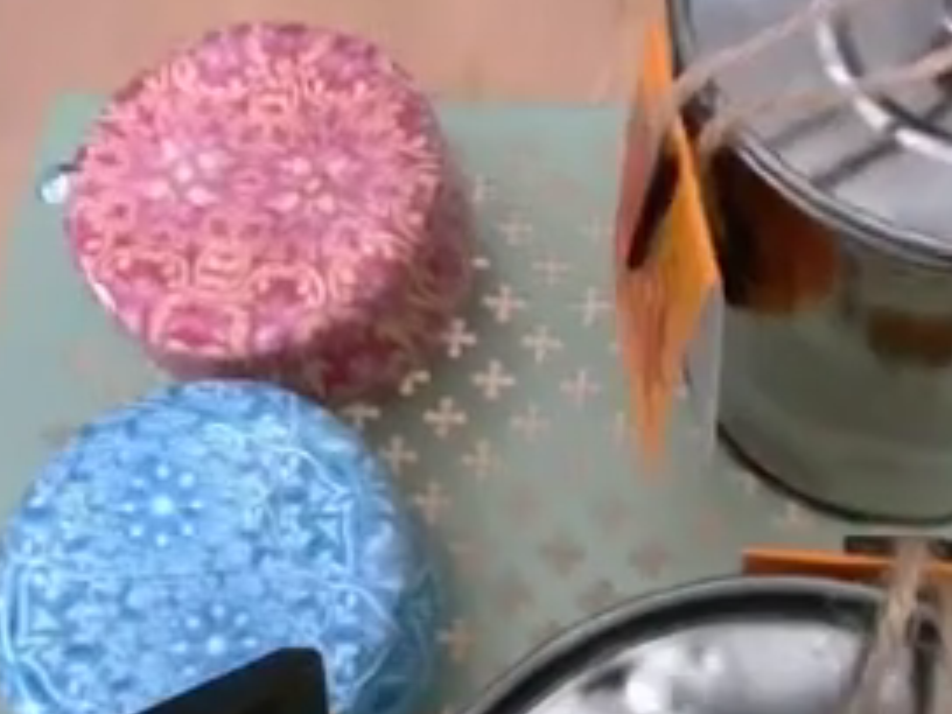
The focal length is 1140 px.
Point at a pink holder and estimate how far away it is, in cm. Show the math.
Position in the image: (267, 197)
Opposite edges: (76, 167), (471, 242)
Size in the image = √((471 - 76)² + (242 - 167)²) = 402 px
True size ≈ 6.5 cm
Depth = focal length × true size / size in the image = 1140 × 6.5 / 402 = 18.4 cm
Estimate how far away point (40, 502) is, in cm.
16.6
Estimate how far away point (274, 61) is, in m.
0.188
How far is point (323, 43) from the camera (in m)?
0.189
